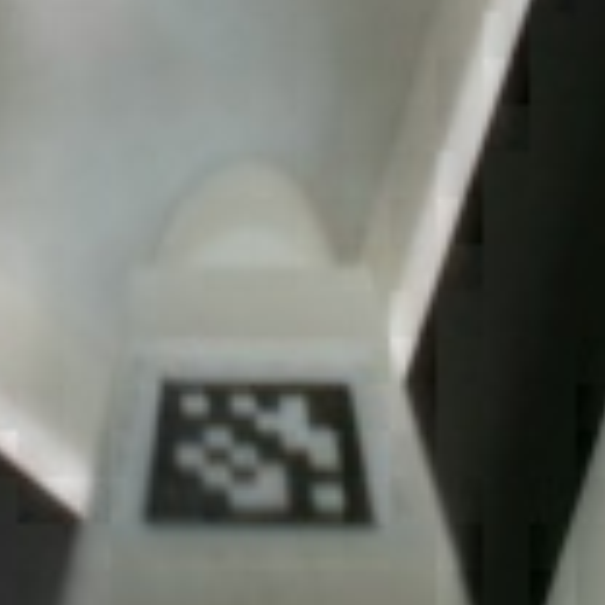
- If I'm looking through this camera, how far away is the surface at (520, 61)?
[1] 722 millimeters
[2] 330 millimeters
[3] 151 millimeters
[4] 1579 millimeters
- 3
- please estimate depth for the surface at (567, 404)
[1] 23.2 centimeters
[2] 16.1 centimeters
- 2
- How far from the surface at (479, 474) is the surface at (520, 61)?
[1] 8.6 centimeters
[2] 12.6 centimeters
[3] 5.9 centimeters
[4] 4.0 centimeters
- 4
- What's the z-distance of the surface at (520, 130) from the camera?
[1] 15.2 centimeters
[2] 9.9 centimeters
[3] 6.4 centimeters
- 1
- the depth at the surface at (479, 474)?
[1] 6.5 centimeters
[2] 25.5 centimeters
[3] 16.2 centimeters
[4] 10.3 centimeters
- 3
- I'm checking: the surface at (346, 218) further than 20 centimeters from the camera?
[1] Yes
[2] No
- 2
